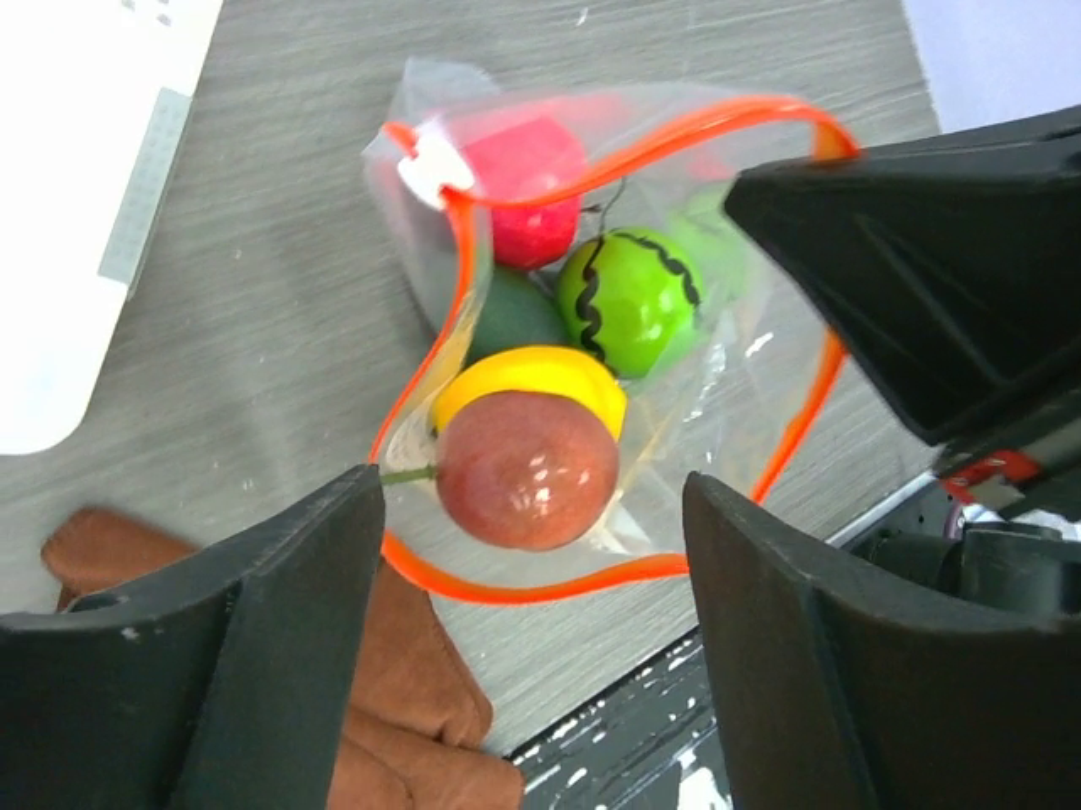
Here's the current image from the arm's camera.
Between the yellow fruit near <543, 370> and the green fruit near <629, 287>, the one lying at greater depth is the green fruit.
Measured across, the green fruit near <629, 287> comes to 73 millimetres.
From the image, the width of the red fruit near <527, 464> is estimated at 60 millimetres.
